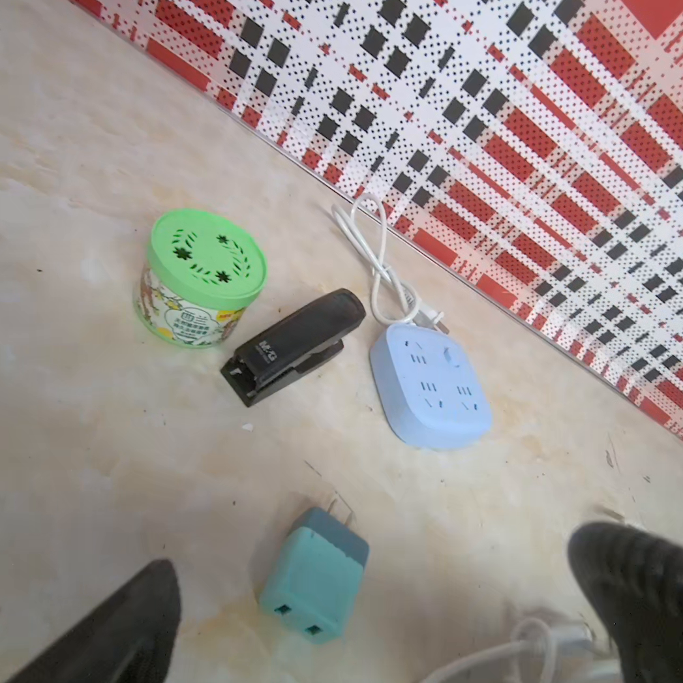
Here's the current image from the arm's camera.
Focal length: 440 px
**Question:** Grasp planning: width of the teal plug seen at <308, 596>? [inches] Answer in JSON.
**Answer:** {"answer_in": 1.7}

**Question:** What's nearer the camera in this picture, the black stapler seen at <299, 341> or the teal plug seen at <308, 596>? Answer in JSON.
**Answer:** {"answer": "teal plug"}

